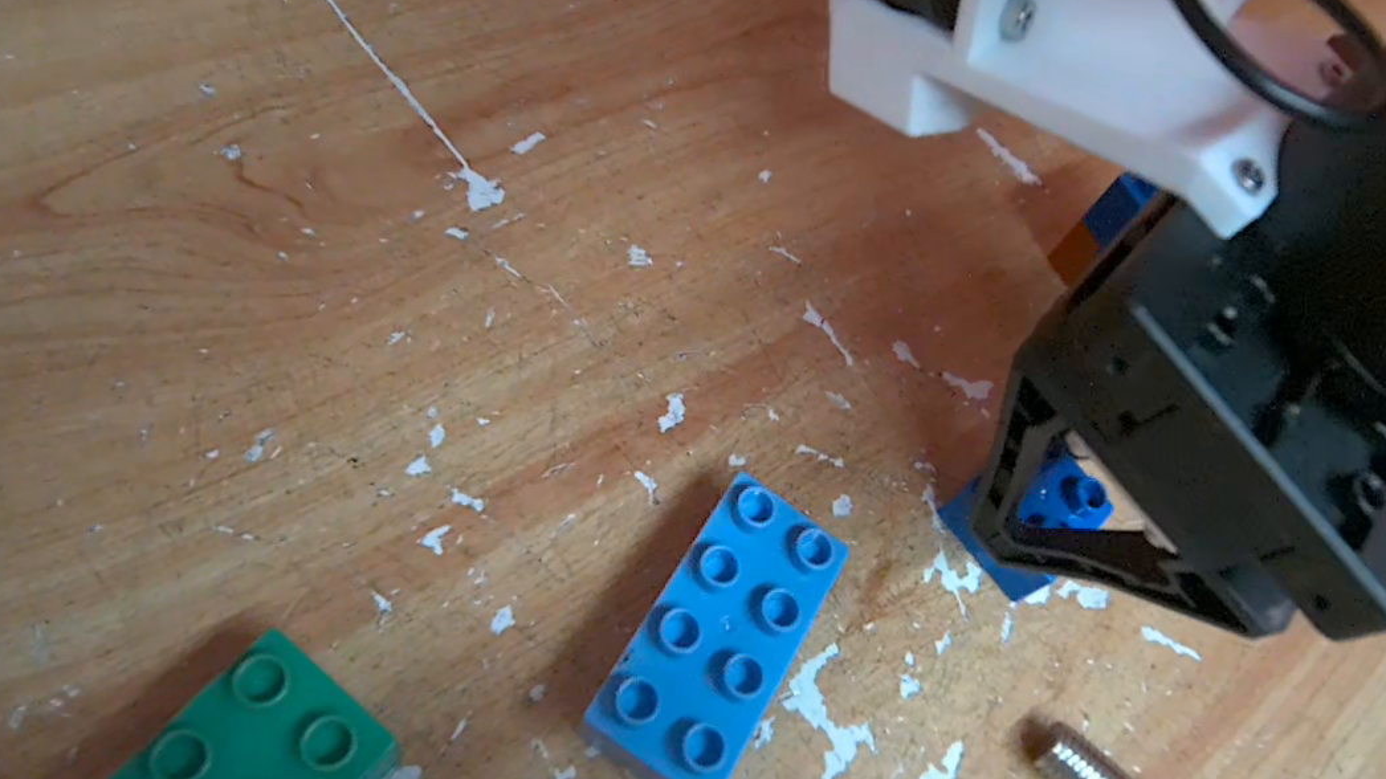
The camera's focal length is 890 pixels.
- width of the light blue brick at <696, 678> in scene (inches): 1.3
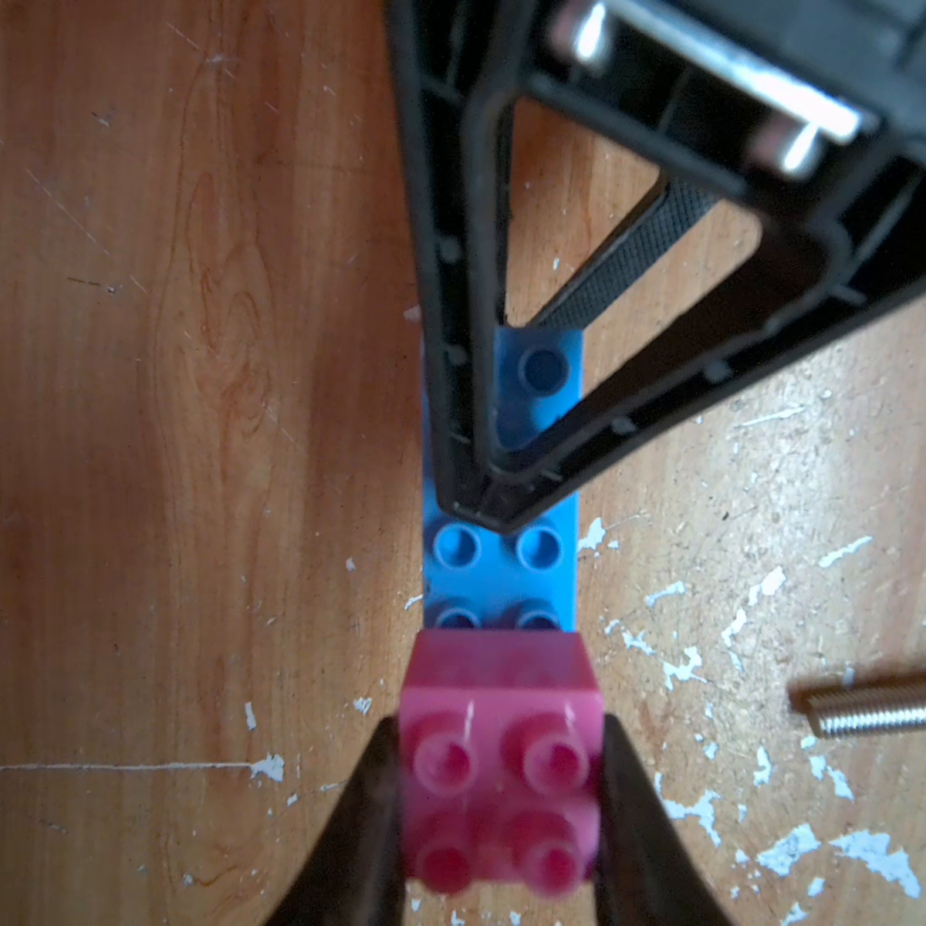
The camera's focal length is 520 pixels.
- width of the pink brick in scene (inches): 1.1
